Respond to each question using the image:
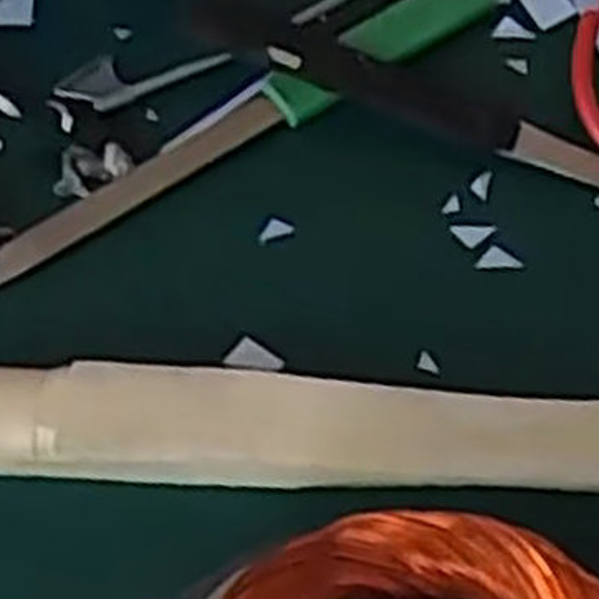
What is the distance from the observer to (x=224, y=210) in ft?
1.84

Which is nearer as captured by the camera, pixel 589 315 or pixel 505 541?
pixel 505 541

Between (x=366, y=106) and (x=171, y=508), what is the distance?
201 millimetres

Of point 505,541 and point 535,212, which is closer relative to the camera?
point 505,541

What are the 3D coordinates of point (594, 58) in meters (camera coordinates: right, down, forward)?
(0.134, -0.109, 0.591)

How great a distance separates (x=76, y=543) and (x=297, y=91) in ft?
0.71

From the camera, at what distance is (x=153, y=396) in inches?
19.37

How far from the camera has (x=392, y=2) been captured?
601 millimetres

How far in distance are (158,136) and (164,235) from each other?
0.05 m

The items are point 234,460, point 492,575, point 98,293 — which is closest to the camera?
point 492,575

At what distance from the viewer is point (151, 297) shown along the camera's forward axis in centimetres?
54.8

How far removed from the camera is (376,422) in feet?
1.59

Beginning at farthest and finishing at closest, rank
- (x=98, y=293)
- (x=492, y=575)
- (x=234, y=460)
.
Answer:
1. (x=98, y=293)
2. (x=234, y=460)
3. (x=492, y=575)

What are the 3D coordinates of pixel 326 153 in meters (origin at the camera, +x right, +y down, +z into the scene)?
(0.012, -0.064, 0.576)

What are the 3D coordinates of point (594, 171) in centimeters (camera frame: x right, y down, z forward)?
(13.1, -5.7, 57.1)

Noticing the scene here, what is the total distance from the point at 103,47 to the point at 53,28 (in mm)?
25

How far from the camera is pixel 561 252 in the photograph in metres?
0.56

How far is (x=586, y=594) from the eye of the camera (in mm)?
351

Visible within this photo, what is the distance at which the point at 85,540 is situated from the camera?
496 mm

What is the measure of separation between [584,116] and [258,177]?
0.15m

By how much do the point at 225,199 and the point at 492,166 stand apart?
117 mm

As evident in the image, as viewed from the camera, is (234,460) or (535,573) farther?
(234,460)

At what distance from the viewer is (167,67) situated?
59.2cm
